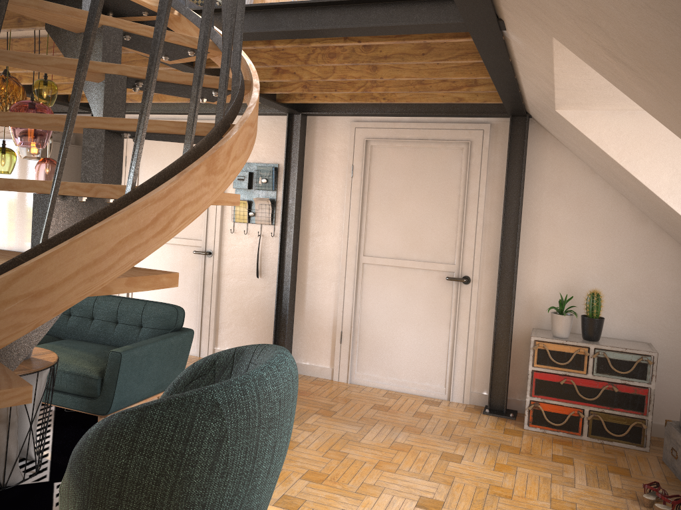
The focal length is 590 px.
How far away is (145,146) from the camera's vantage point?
595cm

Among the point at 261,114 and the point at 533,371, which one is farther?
the point at 261,114

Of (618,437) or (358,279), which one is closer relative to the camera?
(618,437)

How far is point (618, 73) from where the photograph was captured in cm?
184

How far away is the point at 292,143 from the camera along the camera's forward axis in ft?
17.4

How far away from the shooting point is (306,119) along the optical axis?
533 centimetres

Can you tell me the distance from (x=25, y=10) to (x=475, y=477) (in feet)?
10.8

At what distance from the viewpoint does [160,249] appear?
5900mm

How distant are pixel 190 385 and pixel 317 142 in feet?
10.0

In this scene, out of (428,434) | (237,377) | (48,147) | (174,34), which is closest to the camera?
(237,377)

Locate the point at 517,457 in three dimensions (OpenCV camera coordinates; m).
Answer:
(1.15, 1.48, 3.83)

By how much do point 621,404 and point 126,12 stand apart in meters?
3.99

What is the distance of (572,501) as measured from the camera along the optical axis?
10.8ft

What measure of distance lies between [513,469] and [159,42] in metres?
3.27

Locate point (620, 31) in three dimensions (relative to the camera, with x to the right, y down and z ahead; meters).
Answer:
(0.72, -0.51, 1.51)

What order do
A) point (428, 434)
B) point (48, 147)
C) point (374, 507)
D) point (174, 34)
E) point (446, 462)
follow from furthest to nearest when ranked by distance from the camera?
point (428, 434), point (446, 462), point (48, 147), point (374, 507), point (174, 34)

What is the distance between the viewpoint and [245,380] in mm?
2036

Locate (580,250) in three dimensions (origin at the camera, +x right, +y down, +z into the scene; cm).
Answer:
(186, 16, 455)

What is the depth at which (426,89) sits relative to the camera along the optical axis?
13.2ft

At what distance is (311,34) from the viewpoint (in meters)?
2.82

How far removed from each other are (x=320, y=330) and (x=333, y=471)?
195cm

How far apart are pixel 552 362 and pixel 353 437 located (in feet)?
5.07

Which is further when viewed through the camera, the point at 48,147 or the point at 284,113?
the point at 284,113
